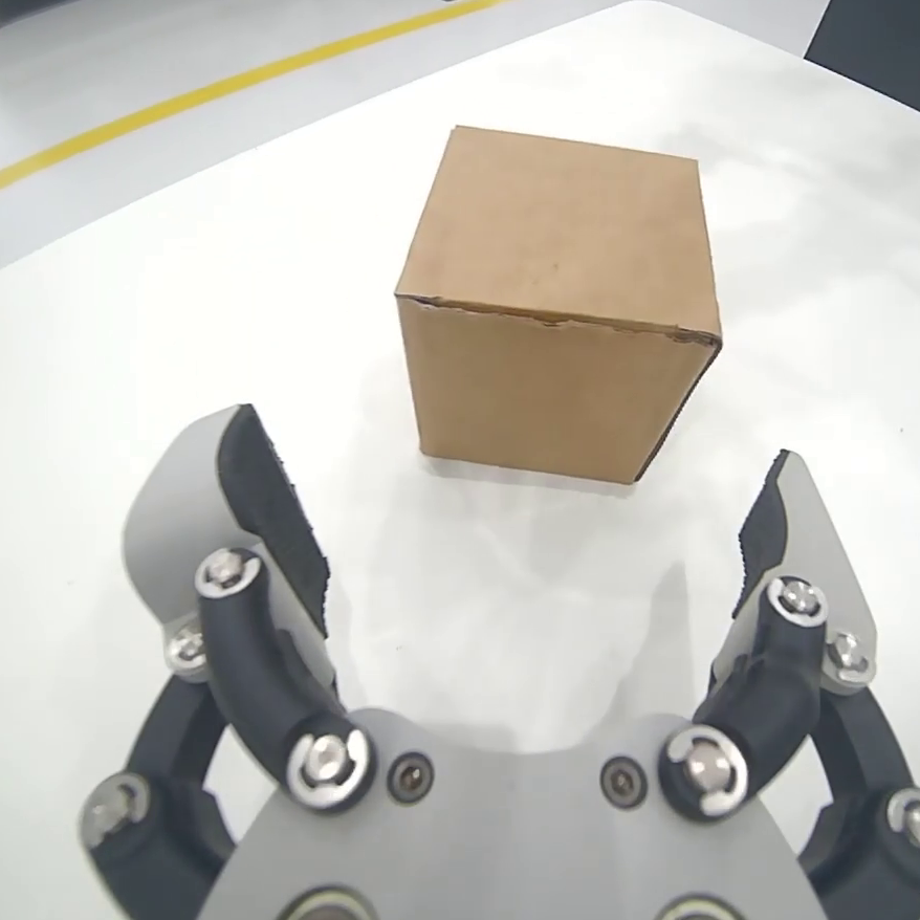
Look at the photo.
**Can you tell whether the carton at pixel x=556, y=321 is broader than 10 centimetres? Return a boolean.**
false

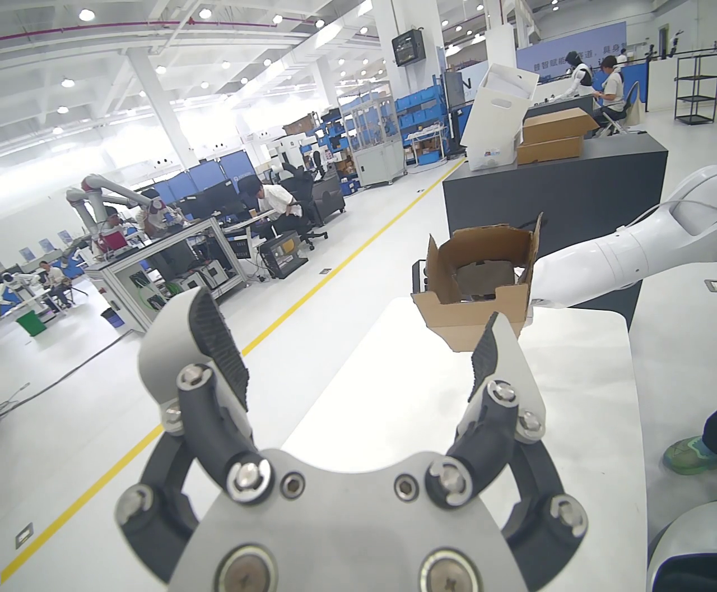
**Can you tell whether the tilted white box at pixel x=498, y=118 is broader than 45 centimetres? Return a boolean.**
false

